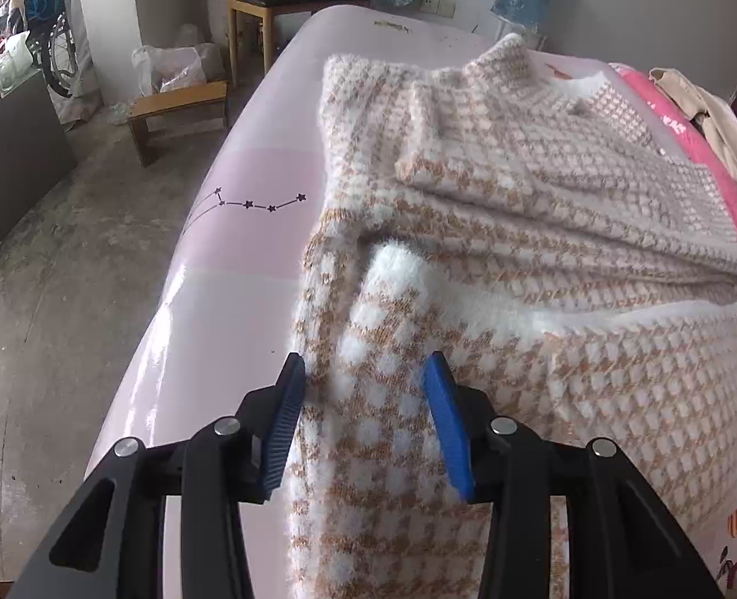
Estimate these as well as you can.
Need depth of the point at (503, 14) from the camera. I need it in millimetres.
About 1151 millimetres
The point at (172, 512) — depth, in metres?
About 0.107 metres
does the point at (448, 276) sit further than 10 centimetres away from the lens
Yes
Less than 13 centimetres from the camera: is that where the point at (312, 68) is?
No
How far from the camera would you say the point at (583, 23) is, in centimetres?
About 120.1 centimetres
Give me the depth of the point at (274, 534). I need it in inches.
About 4.4 inches
